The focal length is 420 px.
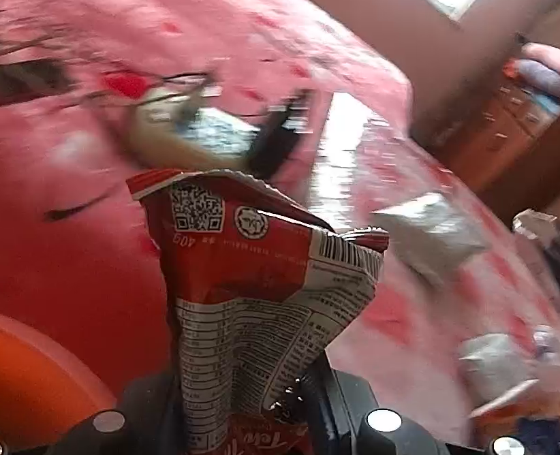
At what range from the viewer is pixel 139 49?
0.545 metres

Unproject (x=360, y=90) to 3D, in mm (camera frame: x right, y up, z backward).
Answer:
(198, 334, -971)

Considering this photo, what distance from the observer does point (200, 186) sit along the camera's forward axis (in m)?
0.084

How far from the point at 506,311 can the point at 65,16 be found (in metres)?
0.705

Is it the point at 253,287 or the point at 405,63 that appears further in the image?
the point at 405,63

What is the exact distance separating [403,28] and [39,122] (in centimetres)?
254.9

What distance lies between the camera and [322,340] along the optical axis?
96 millimetres

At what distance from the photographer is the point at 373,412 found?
0.256ft

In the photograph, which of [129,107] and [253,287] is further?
[129,107]

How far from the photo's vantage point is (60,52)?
17.19 inches

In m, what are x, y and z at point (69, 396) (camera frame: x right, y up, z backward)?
(-0.115, -0.094, -0.197)

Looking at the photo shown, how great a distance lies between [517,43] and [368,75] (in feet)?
5.494

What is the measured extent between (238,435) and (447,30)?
108.98 inches

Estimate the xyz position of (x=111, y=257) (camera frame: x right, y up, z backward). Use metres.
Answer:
(-0.123, -0.021, -0.289)

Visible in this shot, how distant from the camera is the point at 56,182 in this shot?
303mm

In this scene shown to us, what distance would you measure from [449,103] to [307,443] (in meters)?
2.743

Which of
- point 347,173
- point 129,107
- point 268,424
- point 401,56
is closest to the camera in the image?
point 268,424

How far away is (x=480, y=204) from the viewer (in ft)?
2.030

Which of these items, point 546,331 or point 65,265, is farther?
point 546,331

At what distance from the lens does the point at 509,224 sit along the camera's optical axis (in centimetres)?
171.0

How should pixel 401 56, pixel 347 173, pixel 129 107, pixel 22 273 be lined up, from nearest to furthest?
1. pixel 22 273
2. pixel 347 173
3. pixel 129 107
4. pixel 401 56

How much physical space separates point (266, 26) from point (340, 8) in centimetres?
179.2

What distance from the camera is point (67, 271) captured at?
27.7cm
